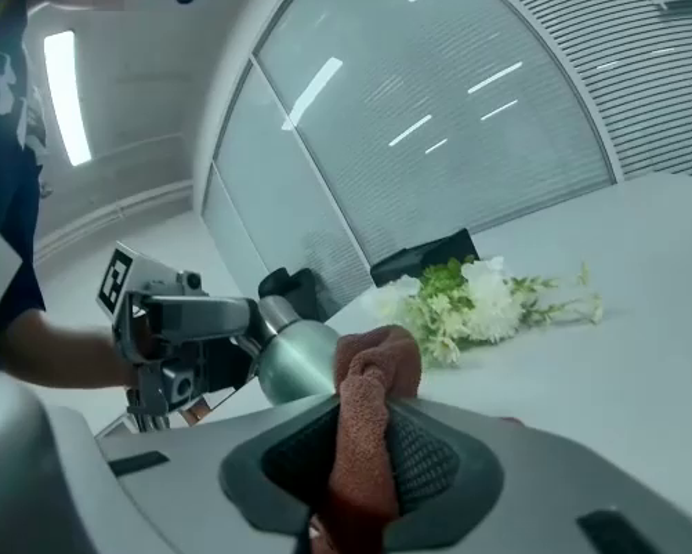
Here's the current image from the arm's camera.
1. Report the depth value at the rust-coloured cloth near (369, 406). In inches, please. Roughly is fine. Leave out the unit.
3
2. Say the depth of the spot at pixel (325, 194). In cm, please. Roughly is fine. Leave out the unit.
111
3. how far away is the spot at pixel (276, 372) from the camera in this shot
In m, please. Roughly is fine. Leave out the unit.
0.13
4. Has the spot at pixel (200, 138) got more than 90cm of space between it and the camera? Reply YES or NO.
YES
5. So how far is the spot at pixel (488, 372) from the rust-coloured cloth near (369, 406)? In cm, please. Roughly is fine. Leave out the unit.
12
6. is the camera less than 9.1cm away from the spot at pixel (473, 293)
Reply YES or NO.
NO
